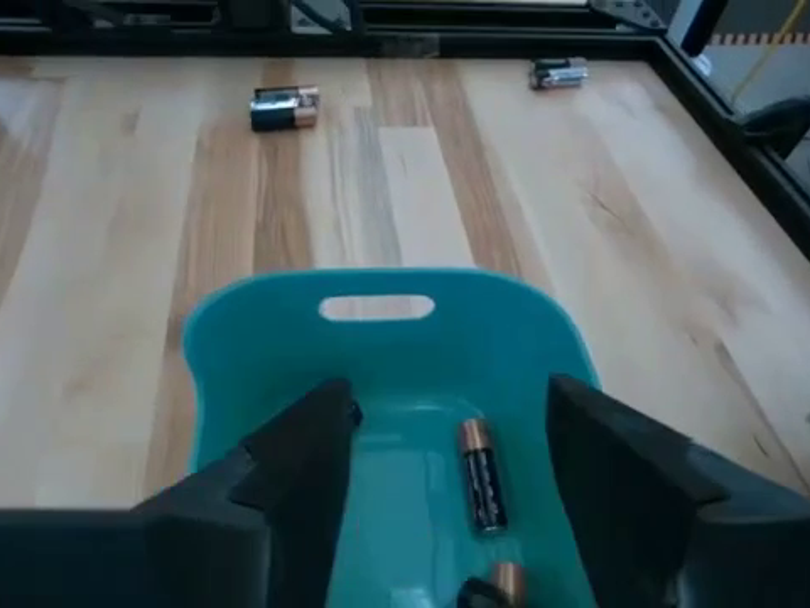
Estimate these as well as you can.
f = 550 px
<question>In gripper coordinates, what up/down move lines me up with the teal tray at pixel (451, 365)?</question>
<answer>For the arm to point straight at the teal tray at pixel (451, 365), its up/down shift in the end effector's frame is 2.3 in down.</answer>
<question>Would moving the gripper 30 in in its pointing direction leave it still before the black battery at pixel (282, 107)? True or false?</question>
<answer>False.</answer>
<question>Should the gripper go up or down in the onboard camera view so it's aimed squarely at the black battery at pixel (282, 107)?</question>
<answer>Head up to aim at the black battery at pixel (282, 107).</answer>
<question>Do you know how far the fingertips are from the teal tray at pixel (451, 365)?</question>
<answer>Approximately 5.6 in.</answer>
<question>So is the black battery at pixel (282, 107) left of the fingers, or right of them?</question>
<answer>It's left for the black battery at pixel (282, 107).</answer>
